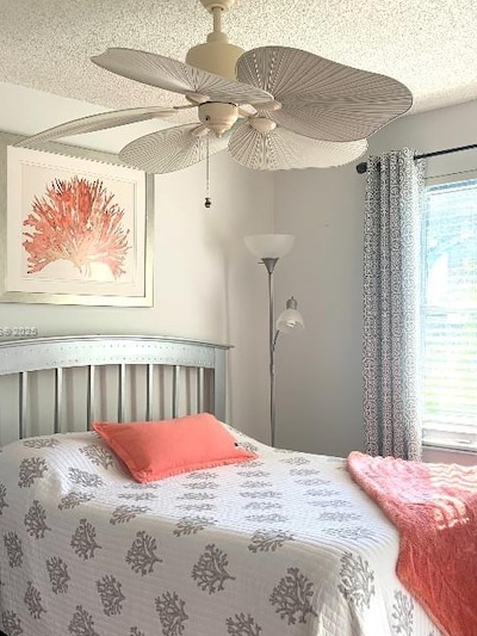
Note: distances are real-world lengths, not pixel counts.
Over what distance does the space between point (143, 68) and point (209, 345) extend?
8.36 feet

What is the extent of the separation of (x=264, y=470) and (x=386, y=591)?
1.30 m

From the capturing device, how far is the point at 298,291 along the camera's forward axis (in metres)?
4.73

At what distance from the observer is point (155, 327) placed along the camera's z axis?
13.8ft

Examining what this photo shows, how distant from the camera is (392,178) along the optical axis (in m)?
4.08

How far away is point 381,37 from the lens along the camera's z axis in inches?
121

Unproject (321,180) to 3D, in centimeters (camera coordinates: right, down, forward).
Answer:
(51, -85, 461)

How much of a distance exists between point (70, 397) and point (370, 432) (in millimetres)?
1624

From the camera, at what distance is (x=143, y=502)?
2737mm

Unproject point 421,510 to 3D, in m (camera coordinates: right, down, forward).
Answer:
(0.61, 0.64, 2.45)

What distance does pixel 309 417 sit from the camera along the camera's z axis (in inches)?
183

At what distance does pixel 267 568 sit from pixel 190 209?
106 inches

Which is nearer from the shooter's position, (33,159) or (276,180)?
(33,159)

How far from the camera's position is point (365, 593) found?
199 centimetres

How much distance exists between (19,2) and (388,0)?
4.37 ft

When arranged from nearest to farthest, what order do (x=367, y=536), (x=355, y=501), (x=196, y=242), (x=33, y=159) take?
(x=367, y=536) < (x=355, y=501) < (x=33, y=159) < (x=196, y=242)

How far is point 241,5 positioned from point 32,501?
2036mm

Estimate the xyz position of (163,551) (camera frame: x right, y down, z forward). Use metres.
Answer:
(-0.24, 0.75, 2.38)

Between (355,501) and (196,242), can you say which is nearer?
(355,501)

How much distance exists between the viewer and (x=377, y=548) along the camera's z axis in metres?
2.16

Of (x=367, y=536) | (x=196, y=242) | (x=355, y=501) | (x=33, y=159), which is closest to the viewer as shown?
(x=367, y=536)

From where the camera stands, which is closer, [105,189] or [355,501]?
[355,501]

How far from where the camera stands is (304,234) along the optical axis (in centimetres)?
471
